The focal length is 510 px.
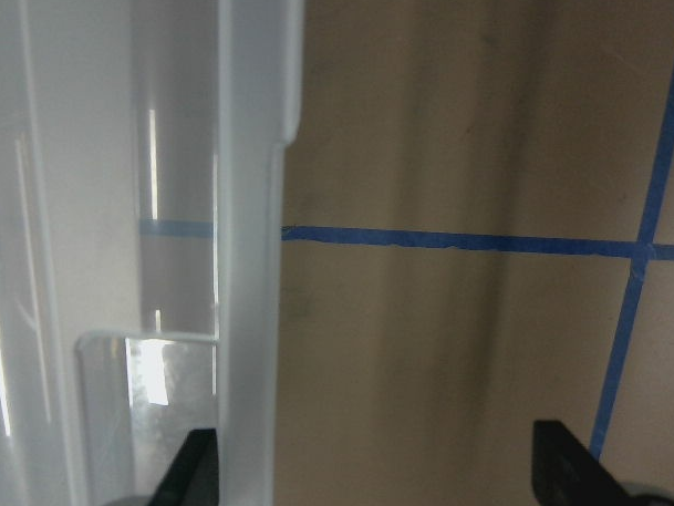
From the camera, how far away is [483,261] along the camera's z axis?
1.044 ft

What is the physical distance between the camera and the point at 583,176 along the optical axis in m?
0.30

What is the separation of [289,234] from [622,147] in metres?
0.20

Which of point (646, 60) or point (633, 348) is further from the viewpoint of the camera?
point (633, 348)

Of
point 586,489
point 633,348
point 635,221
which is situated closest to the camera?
point 586,489

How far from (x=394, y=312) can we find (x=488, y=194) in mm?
93

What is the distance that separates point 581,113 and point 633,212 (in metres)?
0.07

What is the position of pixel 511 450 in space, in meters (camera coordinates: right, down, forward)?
(0.121, 0.137, 0.358)

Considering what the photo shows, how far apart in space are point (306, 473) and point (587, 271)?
0.23 meters

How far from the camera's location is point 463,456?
36.1 centimetres

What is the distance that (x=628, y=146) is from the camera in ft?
0.97

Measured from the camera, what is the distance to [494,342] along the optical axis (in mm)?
334

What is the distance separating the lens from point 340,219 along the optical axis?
312 millimetres

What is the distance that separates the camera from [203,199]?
0.31 metres

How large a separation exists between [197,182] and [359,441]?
206 millimetres

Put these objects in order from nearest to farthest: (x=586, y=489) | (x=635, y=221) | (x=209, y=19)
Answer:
(x=586, y=489), (x=209, y=19), (x=635, y=221)

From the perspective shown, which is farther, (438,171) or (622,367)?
(622,367)

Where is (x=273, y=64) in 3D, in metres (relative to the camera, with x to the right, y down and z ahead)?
(-0.035, -0.103, 0.282)

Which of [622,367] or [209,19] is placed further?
[622,367]

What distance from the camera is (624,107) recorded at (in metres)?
0.29

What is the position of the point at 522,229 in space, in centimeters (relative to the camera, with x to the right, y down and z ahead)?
(11.2, -1.4, 31.1)

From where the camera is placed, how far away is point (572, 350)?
334 millimetres

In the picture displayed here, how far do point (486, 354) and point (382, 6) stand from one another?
0.22m
